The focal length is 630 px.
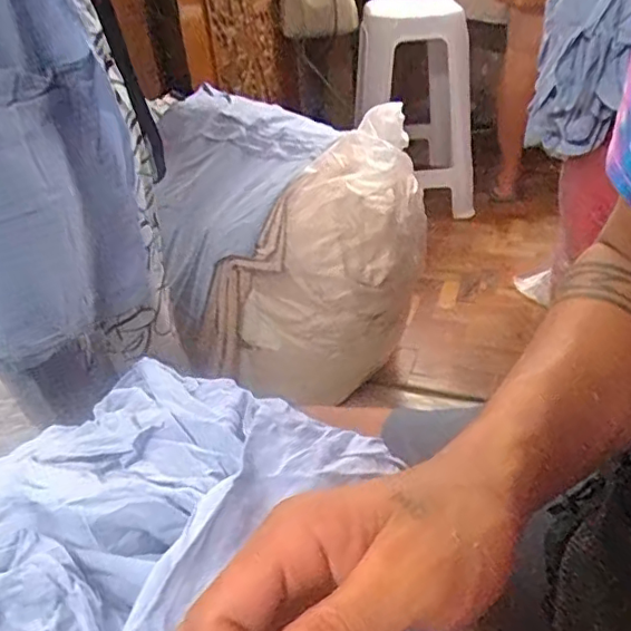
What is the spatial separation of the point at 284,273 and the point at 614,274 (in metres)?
0.762

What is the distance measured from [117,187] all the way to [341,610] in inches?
27.99

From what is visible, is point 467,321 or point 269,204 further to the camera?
point 467,321

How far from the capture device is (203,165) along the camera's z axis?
3.896ft

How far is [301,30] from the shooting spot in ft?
6.617

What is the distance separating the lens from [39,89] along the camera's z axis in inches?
25.96

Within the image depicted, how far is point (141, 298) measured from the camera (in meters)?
0.908

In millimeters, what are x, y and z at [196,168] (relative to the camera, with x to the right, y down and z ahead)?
(-223, -275, 1183)

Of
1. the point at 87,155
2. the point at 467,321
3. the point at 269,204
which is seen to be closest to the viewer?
the point at 87,155

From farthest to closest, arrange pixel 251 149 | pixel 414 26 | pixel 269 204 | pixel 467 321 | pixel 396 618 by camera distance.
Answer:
pixel 414 26, pixel 467 321, pixel 251 149, pixel 269 204, pixel 396 618

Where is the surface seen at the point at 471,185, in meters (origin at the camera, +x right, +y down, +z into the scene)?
(0.499, -0.417, 2.022)

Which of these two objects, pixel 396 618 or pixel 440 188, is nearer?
pixel 396 618

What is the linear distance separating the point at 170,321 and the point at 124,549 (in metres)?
0.683

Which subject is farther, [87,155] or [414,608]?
[87,155]

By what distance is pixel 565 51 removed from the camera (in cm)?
102.4

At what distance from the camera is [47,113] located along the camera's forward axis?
67.2 cm

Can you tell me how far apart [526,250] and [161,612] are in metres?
1.652

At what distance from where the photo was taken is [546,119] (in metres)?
1.182

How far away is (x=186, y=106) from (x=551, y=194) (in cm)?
130.7

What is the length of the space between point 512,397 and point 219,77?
1372mm

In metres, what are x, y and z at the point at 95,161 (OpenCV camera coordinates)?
(-0.266, -0.187, 0.762)

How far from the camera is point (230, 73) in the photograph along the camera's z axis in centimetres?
159.5

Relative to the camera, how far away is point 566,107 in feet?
3.590
